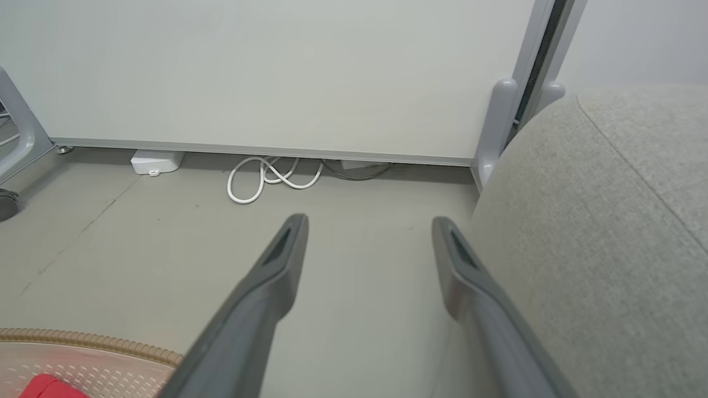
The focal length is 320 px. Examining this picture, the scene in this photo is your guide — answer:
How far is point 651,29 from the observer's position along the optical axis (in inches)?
17.12

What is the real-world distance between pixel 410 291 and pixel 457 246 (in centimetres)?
42.7

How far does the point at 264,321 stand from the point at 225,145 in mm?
658

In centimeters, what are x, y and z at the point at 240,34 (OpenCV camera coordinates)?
(-18.4, -26.6, 52.1)

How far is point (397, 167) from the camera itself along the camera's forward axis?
0.739m

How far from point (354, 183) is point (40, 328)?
56.5 cm

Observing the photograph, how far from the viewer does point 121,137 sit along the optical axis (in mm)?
681

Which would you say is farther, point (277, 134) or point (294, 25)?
point (277, 134)

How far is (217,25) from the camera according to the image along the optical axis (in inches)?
20.34

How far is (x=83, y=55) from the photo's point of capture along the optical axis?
57.2cm

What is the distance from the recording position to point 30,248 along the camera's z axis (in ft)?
1.848

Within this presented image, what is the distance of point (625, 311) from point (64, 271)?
72.5 cm

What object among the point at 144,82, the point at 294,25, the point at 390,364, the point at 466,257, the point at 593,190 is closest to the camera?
the point at 466,257

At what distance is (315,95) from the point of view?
1.893 feet

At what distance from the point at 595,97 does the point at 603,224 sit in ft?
0.447

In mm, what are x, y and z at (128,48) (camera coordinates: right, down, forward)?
(-389, -260, 555)

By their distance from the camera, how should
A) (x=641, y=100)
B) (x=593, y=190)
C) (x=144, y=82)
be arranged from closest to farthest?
(x=593, y=190) → (x=641, y=100) → (x=144, y=82)

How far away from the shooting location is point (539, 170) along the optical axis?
0.762 feet

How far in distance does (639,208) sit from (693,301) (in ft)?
0.181

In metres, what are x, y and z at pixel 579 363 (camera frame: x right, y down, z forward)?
(0.113, 0.083, 0.146)

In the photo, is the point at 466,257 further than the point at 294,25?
No

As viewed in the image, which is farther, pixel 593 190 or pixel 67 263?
pixel 67 263

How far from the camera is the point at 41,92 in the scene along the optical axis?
2.071ft
